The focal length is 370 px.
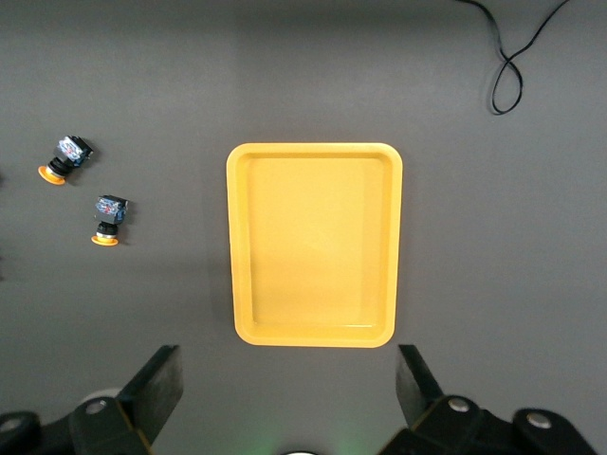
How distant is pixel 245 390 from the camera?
2.223ft

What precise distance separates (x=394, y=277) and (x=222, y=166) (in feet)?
1.081

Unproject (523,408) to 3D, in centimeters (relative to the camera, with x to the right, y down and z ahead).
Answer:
(39.0, 32.3, 65.4)

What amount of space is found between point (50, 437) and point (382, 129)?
542 millimetres

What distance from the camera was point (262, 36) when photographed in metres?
0.544

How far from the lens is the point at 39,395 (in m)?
0.706

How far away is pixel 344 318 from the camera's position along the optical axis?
24.90 inches

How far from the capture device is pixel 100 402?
10.8 cm

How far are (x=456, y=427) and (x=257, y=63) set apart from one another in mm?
560

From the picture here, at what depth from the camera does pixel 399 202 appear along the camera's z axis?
56.3cm

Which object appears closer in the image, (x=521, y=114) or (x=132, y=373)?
(x=521, y=114)

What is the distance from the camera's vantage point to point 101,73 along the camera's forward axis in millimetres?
569

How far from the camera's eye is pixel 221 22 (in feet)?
1.781

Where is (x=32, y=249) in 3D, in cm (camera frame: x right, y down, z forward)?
(-48.2, 3.7, 64.0)

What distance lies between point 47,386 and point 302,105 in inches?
27.92

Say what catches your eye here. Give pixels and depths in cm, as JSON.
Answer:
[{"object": "yellow buttons", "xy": [64, 157], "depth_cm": 57.3}]

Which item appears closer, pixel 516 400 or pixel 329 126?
pixel 329 126

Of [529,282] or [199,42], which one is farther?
[529,282]
